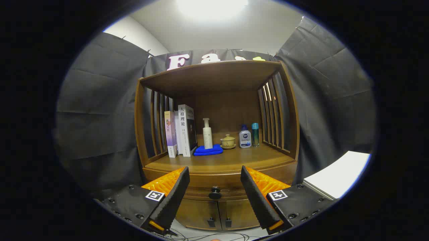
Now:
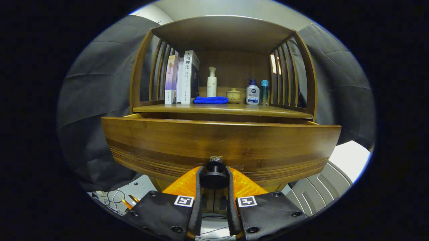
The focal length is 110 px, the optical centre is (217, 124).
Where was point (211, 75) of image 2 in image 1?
[206, 125]
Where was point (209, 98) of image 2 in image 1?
[206, 150]
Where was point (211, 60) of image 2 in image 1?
[204, 107]
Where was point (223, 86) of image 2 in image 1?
[218, 131]
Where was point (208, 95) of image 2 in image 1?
[205, 145]
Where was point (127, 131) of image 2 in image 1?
hidden
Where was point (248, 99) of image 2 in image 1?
[241, 144]
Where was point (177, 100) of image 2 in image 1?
[179, 152]
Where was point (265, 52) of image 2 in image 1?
[254, 88]
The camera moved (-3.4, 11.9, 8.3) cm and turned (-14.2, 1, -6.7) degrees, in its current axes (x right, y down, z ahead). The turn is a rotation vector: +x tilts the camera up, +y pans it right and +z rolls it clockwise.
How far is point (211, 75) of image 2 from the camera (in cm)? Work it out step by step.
Same point in image 1: (206, 125)
Lens distortion: too large to triangulate
Estimated depth ≈ 45.7 cm
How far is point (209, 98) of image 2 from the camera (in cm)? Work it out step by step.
Same point in image 1: (206, 150)
Lens distortion: too large to triangulate
Estimated depth ≈ 41.8 cm
